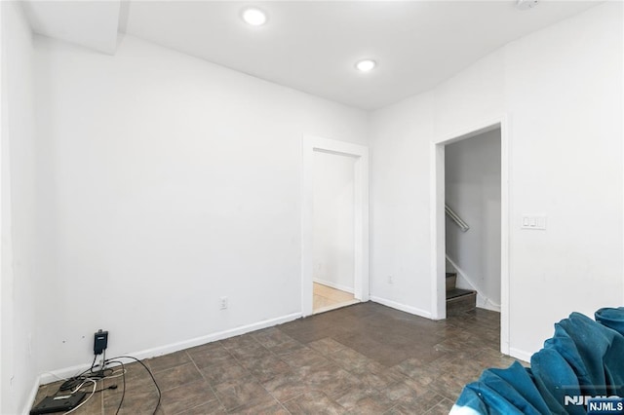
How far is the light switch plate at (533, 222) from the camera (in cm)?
237.7
